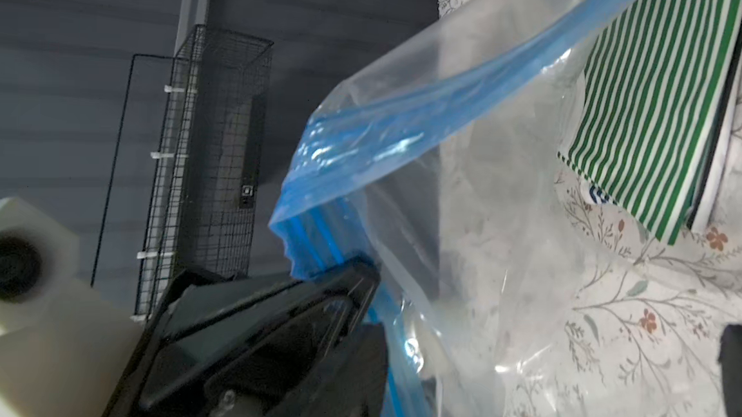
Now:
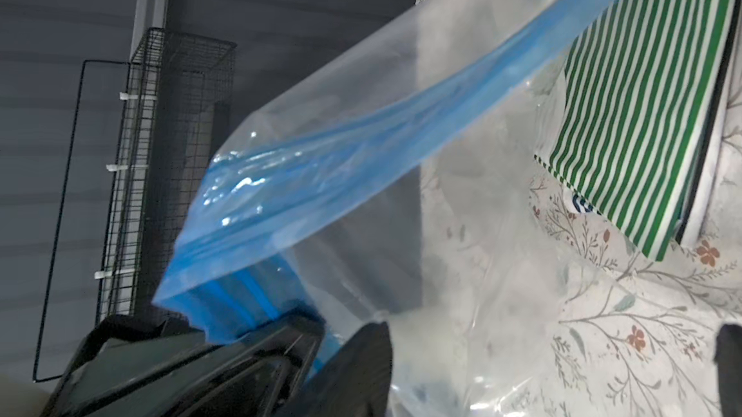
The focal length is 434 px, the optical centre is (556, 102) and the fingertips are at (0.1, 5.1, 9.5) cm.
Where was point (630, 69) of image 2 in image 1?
[647, 68]
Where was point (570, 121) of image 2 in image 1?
[589, 117]
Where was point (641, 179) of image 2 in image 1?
[655, 170]
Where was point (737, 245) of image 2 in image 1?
out of view
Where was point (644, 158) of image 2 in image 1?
[658, 151]
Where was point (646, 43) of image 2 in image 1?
[662, 43]
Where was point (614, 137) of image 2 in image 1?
[630, 132]
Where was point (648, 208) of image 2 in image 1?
[661, 197]
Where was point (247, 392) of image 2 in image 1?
[306, 334]
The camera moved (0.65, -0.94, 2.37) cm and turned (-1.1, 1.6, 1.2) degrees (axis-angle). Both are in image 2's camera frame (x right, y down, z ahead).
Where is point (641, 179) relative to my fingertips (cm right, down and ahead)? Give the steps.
In image 1: (655, 170)
Lens distortion: small
With the camera's turn undone = (655, 170) rotated by (1.1, -1.6, -1.2) degrees = (643, 159)
Disparity in y = 159 − 179 = -20 px
Pixels from centre = 159 − 102 = 57 px
Depth = (focal length × move down − pixels from centre × move ahead) ÷ disparity = (434 × (-0.94) − 57 × 2.37) ÷ (-20) = (-407.96 − 135.09) ÷ (-20) = -543.05 ÷ (-20) = 27.2 cm
Right of the camera ≈ 5.3 cm
Down from the camera ≈ 4.5 cm
From the fingertips = (right, down, depth) − fingertips = (5.3, 4.5, 27.2) − (0.1, 5.1, 9.5) = (5.2, -0.6, 17.7) cm
Between the fingers? no
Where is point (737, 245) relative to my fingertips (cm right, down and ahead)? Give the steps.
In image 1: out of view, so can't triangulate
Depth ≈ 24.0 cm
Right of the camera ≈ 10.0 cm
Down from the camera ≈ 7.4 cm
From the fingertips = (right, down, depth) − fingertips = (10.0, 7.4, 24.0) − (0.1, 5.1, 9.5) = (9.9, 2.3, 14.5) cm
Between the fingers? no
